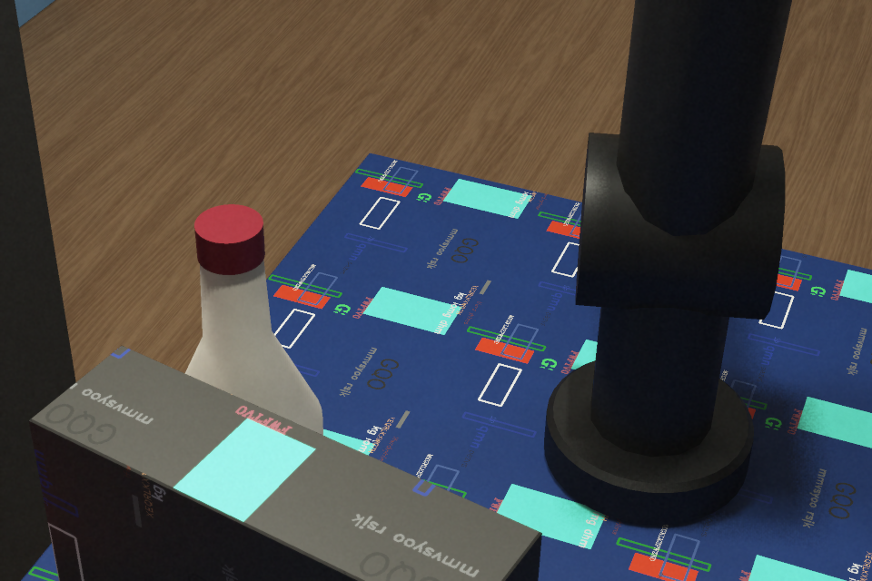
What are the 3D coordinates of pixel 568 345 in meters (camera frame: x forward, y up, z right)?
(1.097, -0.039, 0.093)

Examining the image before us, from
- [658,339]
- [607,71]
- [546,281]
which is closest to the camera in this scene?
[658,339]

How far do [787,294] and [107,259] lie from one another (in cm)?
128.8

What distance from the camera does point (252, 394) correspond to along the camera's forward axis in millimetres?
717

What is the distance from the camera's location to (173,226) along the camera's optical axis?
2280mm

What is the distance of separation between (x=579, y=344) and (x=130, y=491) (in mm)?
549

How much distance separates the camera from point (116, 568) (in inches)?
24.87

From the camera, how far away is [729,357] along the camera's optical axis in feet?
3.58

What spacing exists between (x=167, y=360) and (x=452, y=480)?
1111 millimetres

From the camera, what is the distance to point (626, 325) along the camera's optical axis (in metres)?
0.91

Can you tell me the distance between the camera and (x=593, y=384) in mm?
977

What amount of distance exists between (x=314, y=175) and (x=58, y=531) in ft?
5.82

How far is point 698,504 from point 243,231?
39.6 centimetres

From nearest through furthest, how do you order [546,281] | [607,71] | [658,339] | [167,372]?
1. [167,372]
2. [658,339]
3. [546,281]
4. [607,71]

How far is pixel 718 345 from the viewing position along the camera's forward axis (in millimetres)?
925

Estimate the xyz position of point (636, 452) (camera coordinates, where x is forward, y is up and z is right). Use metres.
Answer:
(0.960, -0.099, 0.123)

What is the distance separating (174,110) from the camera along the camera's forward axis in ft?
8.33

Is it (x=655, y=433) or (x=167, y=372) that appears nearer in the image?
(x=167, y=372)

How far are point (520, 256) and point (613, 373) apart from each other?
25.9cm

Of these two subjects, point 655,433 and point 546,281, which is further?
point 546,281

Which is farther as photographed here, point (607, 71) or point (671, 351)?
point (607, 71)

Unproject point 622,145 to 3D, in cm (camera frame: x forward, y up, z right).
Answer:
(84.3, 7.8, 10.1)

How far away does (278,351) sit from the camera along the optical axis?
726mm
